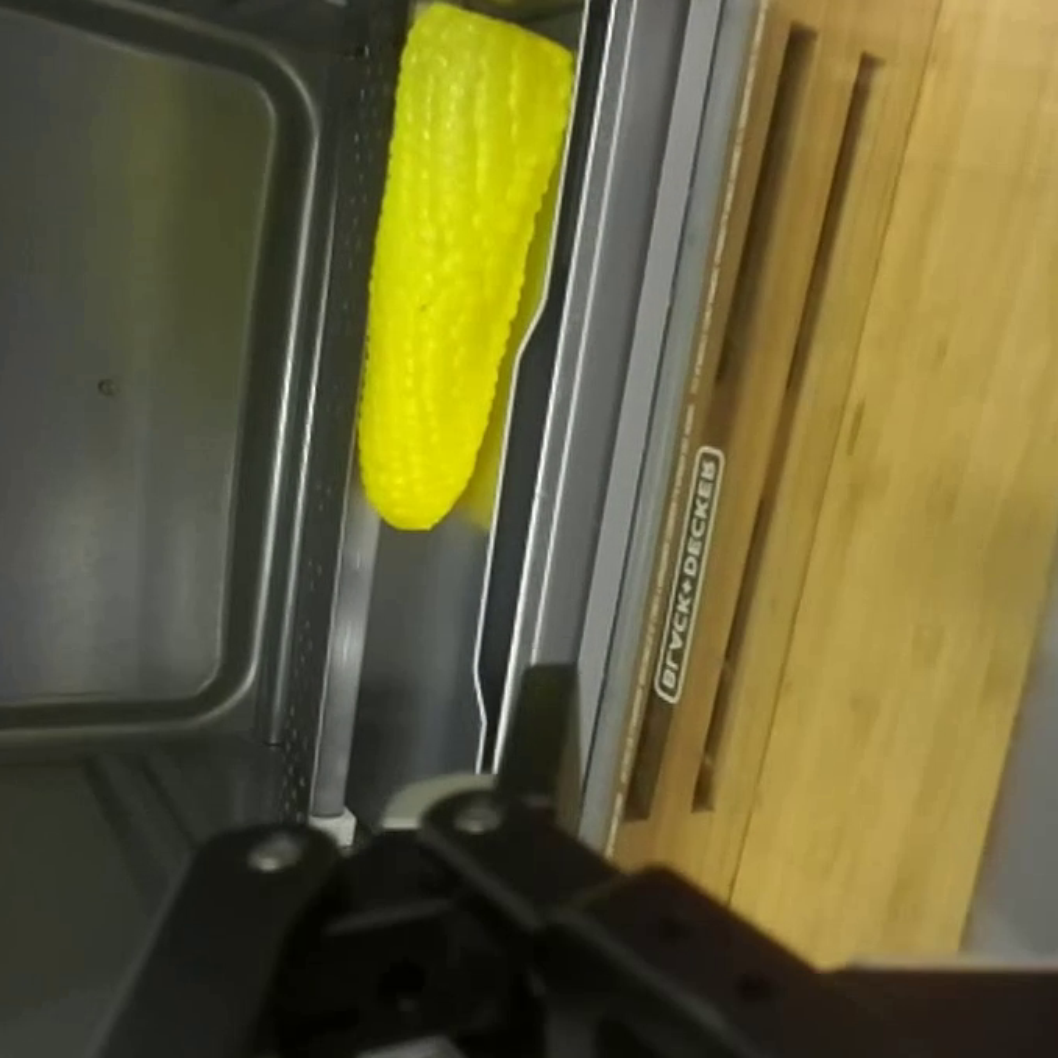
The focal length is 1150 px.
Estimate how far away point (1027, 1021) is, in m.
0.090
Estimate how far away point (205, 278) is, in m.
0.478
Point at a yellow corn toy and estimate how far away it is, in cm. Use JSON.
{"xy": [486, 75], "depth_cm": 31.9}
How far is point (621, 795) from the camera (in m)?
0.343
